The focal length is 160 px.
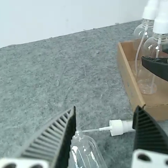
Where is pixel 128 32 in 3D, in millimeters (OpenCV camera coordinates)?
(119, -138, 424)

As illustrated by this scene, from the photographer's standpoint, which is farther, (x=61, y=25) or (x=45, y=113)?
(x=61, y=25)

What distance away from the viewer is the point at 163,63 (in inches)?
7.81

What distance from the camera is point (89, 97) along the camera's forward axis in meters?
0.297

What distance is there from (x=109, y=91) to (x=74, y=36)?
201 millimetres

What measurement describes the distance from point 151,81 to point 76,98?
139 mm

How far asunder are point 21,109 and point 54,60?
5.35 inches

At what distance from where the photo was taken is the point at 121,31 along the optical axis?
42.8 cm

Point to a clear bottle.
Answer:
(84, 151)

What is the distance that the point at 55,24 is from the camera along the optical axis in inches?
17.45

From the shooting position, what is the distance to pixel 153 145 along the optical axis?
0.083 metres

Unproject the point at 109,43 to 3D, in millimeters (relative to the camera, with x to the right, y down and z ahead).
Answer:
(63, -102, 398)

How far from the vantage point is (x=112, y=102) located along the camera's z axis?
28.8 centimetres

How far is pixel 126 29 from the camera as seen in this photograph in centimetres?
43.3

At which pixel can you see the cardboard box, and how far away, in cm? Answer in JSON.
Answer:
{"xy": [128, 80], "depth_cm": 27.3}

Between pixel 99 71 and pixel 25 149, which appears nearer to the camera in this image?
pixel 25 149

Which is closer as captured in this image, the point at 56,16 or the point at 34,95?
the point at 34,95

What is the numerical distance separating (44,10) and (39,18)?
2.4 cm

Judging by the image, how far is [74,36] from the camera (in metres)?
0.423
